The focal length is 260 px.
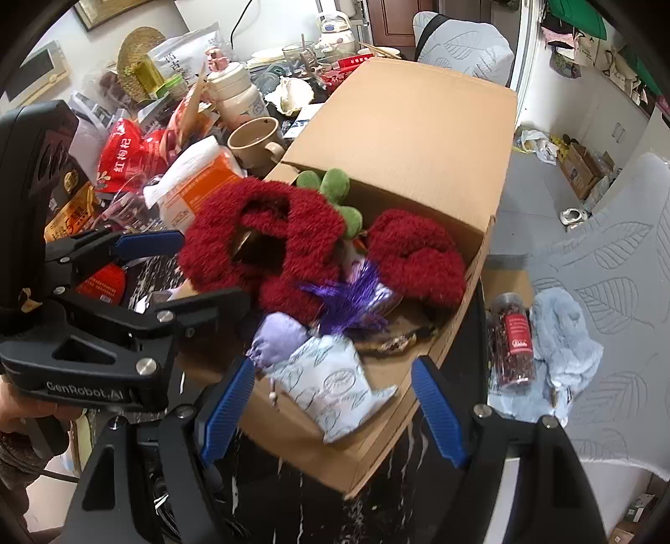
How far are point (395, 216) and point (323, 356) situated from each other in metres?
0.137

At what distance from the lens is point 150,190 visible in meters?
0.257

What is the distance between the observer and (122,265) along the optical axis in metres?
0.402

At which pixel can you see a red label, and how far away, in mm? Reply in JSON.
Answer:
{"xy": [513, 341], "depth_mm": 295}

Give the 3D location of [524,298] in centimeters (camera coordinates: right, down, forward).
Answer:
(34.6, 2.3, 36.7)

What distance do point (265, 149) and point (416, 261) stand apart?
0.866 feet

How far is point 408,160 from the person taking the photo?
0.206 meters

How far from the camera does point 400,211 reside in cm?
22.0

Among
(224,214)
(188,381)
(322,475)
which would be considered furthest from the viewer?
(188,381)

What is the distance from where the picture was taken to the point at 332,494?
20.3 cm

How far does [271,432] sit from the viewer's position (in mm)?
192

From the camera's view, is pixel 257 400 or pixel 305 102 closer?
pixel 257 400

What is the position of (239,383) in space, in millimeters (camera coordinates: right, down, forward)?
(-37, 39, 94)

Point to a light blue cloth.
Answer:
(561,339)

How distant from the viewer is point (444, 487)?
0.563 feet

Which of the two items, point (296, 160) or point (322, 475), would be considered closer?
point (322, 475)

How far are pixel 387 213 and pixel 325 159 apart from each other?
85 mm

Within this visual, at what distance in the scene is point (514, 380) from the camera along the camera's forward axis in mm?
269

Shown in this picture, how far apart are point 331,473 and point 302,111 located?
504 millimetres
